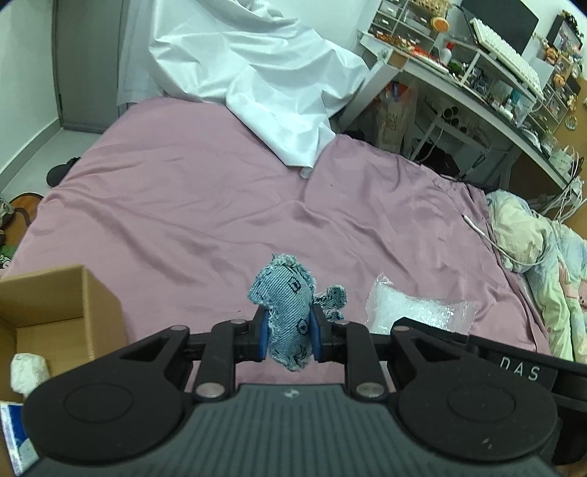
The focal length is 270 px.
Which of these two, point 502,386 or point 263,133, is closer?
point 502,386

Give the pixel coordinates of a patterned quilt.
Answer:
(543, 264)

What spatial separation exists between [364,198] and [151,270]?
0.336 meters

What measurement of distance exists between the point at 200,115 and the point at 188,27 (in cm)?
28.2

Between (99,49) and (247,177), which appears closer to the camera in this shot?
(247,177)

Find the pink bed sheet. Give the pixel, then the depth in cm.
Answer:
[183, 206], 33.8 cm

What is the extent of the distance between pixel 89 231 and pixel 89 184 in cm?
9.4

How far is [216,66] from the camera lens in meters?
0.534

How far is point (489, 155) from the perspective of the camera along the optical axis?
3.355 feet

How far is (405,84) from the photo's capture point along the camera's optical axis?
74.6 centimetres

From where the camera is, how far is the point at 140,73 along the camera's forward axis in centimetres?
54.2

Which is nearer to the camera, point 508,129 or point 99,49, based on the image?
point 508,129

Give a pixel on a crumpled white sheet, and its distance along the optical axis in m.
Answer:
(257,73), 0.556 m

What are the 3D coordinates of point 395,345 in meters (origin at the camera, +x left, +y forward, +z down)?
(-0.036, 0.085, 0.035)

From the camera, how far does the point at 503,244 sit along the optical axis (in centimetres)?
47.5

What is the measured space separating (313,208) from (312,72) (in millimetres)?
416

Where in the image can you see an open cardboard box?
[55,312]

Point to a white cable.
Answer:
(473, 225)

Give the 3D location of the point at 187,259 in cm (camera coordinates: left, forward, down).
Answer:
(11.5, 29.1, 1.7)

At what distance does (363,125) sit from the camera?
1.015m

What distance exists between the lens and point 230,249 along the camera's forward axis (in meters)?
0.313

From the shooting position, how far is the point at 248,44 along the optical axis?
1.907 ft

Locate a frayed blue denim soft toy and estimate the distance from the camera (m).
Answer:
(288, 308), 0.138 m
